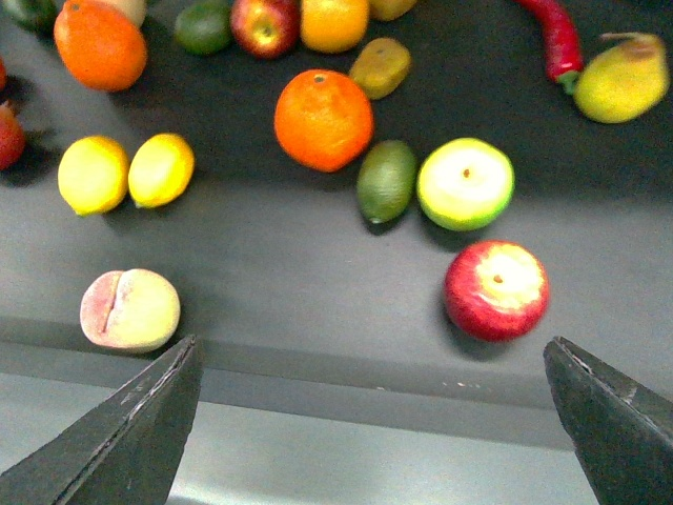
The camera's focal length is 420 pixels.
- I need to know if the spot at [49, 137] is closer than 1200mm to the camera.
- Yes
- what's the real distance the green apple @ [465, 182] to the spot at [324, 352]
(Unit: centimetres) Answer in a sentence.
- Going straight from the green apple @ [465, 182] to the spot at [324, 352] covers 19.9cm.
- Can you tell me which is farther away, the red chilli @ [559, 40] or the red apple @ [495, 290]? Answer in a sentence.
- For the red chilli @ [559, 40] versus the red apple @ [495, 290], the deeper object is the red chilli.
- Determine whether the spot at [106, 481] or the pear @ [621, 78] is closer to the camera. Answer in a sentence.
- The nearer to the camera, of the spot at [106, 481] and the pear @ [621, 78], is the spot at [106, 481].
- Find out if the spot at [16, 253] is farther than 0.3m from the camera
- Yes
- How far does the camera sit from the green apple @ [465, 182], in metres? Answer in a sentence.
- Measured from the camera, the green apple @ [465, 182] is 0.368m away.
